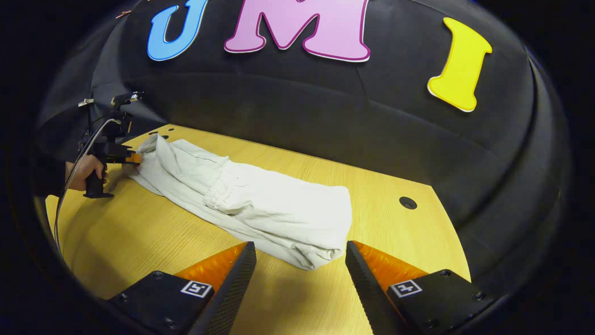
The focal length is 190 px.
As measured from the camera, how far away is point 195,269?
8.8 cm

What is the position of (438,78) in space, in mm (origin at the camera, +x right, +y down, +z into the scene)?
(334, -239, 280)

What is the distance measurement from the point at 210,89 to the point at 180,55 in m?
0.21

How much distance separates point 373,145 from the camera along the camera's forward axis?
1.548 ft

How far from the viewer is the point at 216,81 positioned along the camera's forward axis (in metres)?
0.47

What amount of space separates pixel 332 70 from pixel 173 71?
574mm

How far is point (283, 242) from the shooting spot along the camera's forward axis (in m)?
0.27

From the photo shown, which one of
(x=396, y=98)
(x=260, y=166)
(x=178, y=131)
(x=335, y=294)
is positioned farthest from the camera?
(x=178, y=131)

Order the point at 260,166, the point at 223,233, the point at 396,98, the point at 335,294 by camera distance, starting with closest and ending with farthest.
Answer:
1. the point at 335,294
2. the point at 223,233
3. the point at 396,98
4. the point at 260,166

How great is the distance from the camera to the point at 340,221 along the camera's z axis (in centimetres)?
29.2

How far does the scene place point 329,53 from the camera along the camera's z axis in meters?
0.34

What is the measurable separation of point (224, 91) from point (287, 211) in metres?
0.46

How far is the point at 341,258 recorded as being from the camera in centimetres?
26.3

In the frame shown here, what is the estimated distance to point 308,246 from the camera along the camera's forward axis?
0.26 m

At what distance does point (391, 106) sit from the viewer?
0.38 meters

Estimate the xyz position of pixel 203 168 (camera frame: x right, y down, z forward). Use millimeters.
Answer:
(-239, 4, 419)

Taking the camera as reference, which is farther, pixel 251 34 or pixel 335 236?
pixel 251 34

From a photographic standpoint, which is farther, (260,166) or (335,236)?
(260,166)

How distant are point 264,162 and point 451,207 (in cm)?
69.1

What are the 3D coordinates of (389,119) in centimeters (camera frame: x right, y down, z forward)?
(23.4, -13.8, 40.4)

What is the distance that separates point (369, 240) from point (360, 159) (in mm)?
293

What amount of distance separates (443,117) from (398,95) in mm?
144

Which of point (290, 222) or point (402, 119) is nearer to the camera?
point (290, 222)
